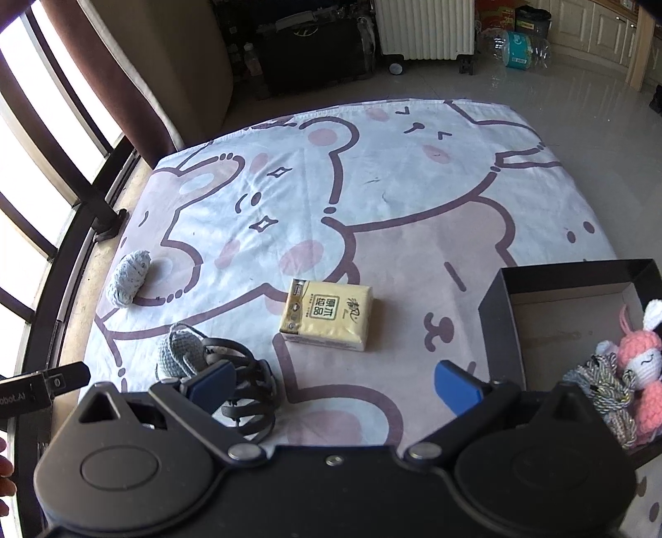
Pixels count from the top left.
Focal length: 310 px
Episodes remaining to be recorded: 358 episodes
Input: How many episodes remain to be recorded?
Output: 358 episodes
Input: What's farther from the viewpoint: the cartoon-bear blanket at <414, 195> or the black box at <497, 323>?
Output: Of the pair the cartoon-bear blanket at <414, 195> and the black box at <497, 323>, the one farther out is the cartoon-bear blanket.
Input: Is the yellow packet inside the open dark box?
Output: No, it is not.
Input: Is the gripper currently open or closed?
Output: It is open.
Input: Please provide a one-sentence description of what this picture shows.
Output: A black gripper with blue pads is positioned over a surface covered with a cartoon-patterned cloth, on which there are a yellow packet, a bundled white cord, a coiled dark cord and an open dark box containing a pink and white crocheted toy.
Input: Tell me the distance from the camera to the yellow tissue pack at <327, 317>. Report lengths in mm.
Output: The yellow tissue pack at <327, 317> sits 260 mm from the camera.
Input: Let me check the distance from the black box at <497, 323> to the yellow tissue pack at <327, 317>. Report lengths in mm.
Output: Measured in 3D, the distance from the black box at <497, 323> to the yellow tissue pack at <327, 317> is 139 mm.
